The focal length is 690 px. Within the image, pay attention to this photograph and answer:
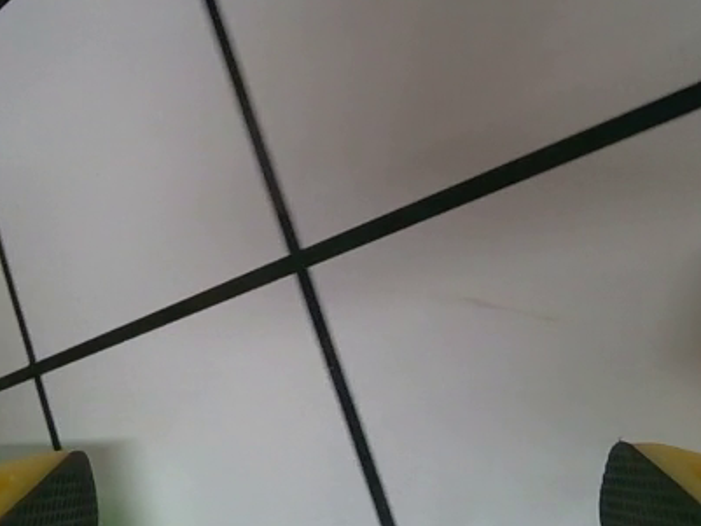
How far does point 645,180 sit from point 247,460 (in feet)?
0.341

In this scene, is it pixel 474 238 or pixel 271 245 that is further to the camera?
pixel 271 245

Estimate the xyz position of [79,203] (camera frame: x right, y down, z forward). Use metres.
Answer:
(-0.071, -0.016, 0.179)

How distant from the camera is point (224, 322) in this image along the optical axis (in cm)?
15.8

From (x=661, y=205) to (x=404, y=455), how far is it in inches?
2.65

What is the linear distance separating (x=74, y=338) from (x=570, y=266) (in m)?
0.133

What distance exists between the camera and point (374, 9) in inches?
5.12

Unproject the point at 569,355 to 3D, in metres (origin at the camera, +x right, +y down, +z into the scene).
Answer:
(0.037, 0.016, 0.120)

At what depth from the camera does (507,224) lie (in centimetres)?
12.2

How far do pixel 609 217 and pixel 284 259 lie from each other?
0.218 ft

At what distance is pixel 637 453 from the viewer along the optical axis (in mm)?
86

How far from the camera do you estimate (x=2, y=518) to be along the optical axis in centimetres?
7.2

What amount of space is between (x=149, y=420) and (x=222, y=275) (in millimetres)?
46

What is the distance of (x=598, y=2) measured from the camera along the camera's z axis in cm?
11.0

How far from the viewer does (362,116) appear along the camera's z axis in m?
0.134

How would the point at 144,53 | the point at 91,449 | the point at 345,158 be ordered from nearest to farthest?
the point at 345,158 → the point at 144,53 → the point at 91,449

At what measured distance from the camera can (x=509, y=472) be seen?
128mm

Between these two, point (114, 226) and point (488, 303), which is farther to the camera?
point (114, 226)

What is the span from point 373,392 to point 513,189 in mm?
49

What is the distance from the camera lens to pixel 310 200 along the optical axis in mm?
143

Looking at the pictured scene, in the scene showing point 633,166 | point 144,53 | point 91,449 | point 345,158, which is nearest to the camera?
point 633,166

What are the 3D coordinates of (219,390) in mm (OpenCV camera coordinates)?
(-31, 30, 161)

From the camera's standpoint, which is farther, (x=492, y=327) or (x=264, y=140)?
(x=264, y=140)
